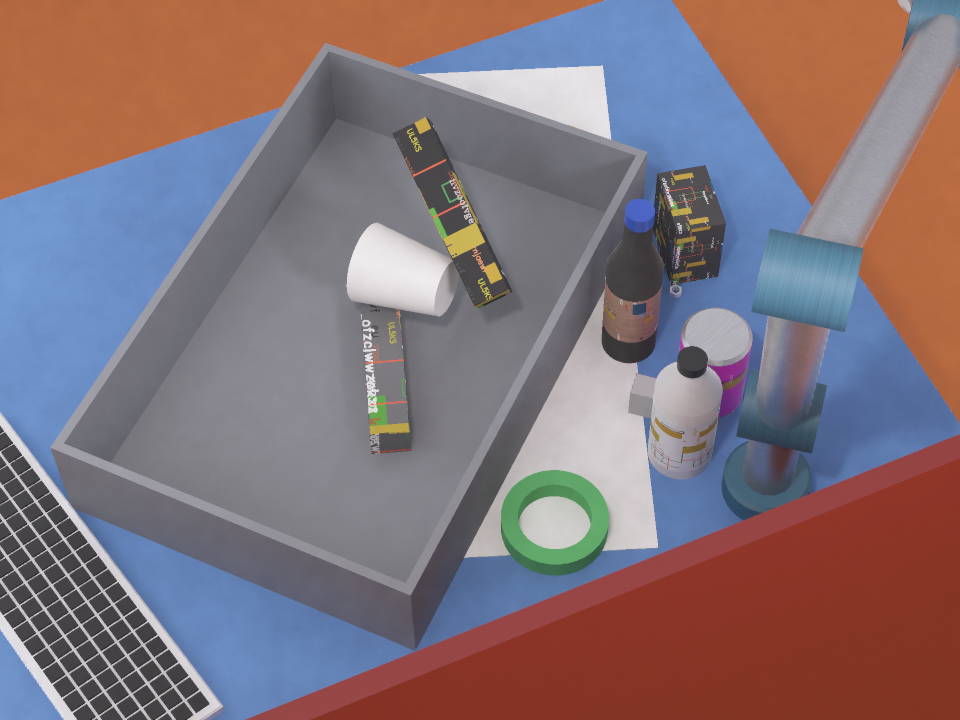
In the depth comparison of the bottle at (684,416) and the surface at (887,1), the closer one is the bottle at (684,416).
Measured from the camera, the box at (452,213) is 2.07 m away.
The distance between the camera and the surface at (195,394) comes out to 2.14 m.
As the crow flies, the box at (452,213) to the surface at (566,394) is 0.24 m.
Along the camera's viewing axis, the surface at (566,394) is 2.14 m out.
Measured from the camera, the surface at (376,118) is 2.33 m away.
